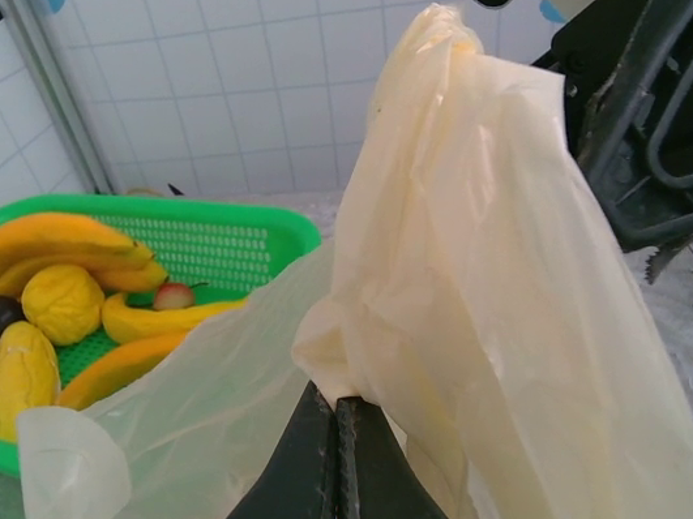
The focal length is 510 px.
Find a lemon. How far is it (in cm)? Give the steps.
Pixel: (63, 299)
Opposite edges: (35, 274), (93, 331)
Apparent size = √((93 − 35)² + (331 − 274)²) = 81 px
True size ≈ 7.4 cm
Distance from the camera = focal length × true size / apparent size = 510 × 7.4 / 81 = 46.6 cm
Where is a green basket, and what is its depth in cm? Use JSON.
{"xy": [234, 247], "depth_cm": 48.1}
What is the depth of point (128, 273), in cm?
48.5
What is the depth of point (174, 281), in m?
0.517
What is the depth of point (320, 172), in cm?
74.2
